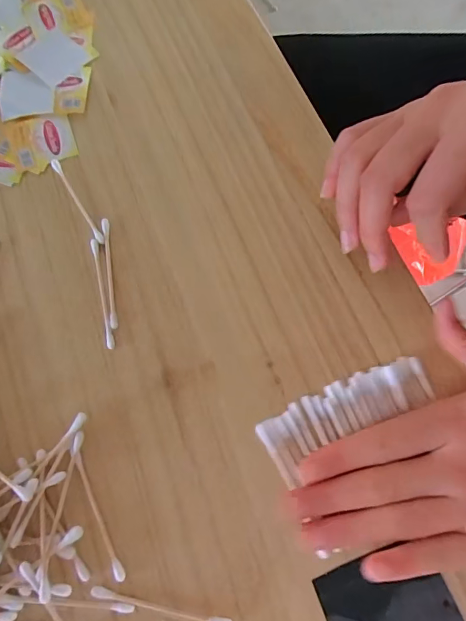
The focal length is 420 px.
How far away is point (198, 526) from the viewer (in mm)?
215

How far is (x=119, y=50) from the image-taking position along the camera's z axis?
0.312 meters

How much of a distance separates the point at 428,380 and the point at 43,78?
32.8 centimetres

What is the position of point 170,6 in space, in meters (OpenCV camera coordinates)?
(-0.049, -0.236, 0.322)

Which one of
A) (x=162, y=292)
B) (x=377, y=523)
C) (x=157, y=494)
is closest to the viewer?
(x=377, y=523)

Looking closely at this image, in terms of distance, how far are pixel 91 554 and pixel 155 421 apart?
0.235 ft

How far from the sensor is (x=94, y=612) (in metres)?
0.204

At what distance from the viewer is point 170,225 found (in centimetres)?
26.3

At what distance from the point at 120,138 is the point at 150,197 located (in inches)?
2.10

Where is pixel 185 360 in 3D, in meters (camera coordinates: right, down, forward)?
(-0.027, 0.029, 0.238)

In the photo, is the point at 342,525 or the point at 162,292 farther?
the point at 162,292

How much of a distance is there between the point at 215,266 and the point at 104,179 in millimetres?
99

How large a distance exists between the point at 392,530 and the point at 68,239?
24.4 cm

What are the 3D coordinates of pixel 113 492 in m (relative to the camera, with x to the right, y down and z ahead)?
(-0.063, 0.097, 0.221)

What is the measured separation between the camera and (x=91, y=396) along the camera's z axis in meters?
0.234

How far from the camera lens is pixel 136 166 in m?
0.277

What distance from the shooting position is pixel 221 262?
0.831ft

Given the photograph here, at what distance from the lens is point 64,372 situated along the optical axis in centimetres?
24.0

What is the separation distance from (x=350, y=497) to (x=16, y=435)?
18.1 cm

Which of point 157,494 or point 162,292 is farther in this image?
point 162,292

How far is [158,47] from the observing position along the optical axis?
0.310 metres

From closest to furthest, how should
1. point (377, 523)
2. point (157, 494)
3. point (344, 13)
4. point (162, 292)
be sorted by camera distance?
point (377, 523) < point (157, 494) < point (162, 292) < point (344, 13)

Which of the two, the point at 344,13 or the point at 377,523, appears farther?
the point at 344,13
